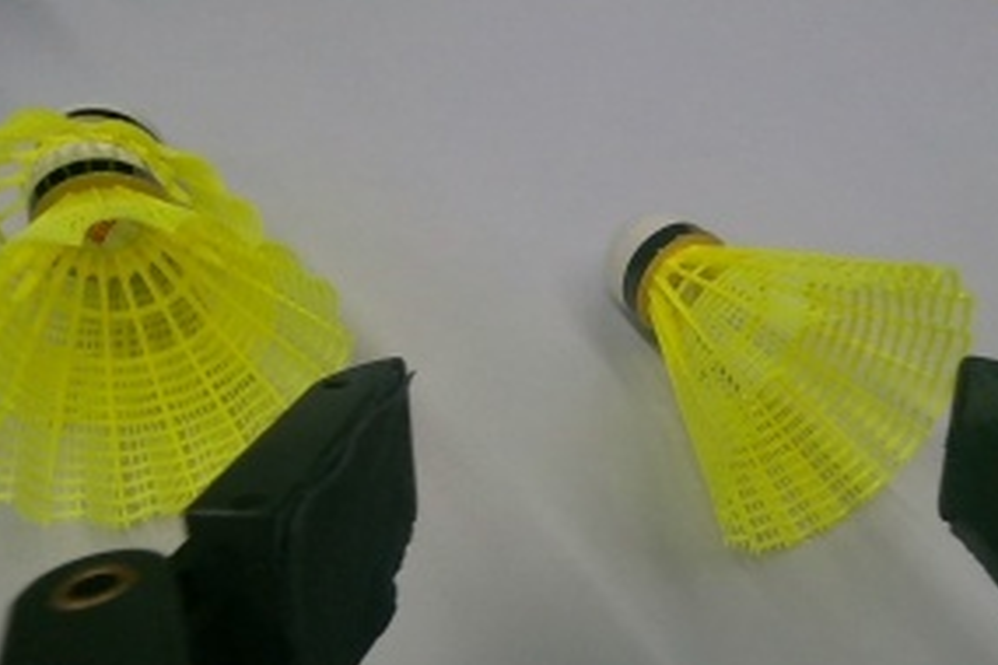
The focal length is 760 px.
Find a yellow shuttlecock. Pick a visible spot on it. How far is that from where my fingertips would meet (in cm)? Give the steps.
Where the fingertips would meet: at (671, 398), depth ~ 11.2 cm
Yellow shuttlecock: at (810, 341), depth ~ 16.5 cm
Forward = object depth - fingertip depth = 16.5 - 11.2 = 5.3 cm
Right of the fingertips ~ 3.4 cm
Down from the fingertips ~ -0.9 cm
Distance = sqrt(forward**2 + right**2 + down**2) = sqrt(5.3**2 + 3.4**2 + (-0.9)**2) = 6.4 cm
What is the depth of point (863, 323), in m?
0.16
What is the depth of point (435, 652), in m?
0.14
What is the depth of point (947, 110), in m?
0.27
